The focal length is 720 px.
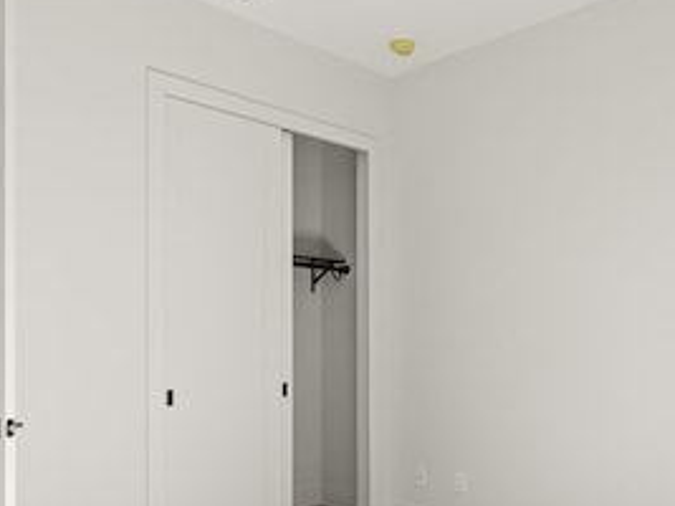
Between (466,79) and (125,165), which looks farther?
(466,79)

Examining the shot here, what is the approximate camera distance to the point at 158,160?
3.76 meters

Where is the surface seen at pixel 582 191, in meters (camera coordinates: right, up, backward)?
(1.33, 0.32, -3.88)

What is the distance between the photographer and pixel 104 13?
3.65 meters

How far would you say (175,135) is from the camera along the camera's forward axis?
155 inches

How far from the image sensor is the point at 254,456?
4138 mm

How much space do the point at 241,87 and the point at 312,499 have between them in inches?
116

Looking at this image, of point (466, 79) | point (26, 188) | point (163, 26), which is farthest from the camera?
point (466, 79)

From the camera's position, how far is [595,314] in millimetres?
3737

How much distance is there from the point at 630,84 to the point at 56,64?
2780mm

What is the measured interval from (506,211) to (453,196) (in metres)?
0.42

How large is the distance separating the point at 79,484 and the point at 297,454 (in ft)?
6.91

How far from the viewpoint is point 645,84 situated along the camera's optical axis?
367cm

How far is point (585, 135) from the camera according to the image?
12.8ft

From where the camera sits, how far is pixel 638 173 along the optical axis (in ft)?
12.0

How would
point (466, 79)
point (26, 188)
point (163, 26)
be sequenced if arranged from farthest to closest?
point (466, 79)
point (163, 26)
point (26, 188)

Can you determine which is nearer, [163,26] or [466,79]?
[163,26]

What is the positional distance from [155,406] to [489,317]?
1979mm

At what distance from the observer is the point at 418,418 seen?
15.0 ft

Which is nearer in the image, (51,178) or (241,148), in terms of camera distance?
(51,178)

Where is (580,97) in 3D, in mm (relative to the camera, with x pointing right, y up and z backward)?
(1323, 819, -3947)

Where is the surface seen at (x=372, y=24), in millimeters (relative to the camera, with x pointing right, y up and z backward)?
(217, 1270, -4268)

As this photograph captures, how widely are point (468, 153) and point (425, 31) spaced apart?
0.74 meters
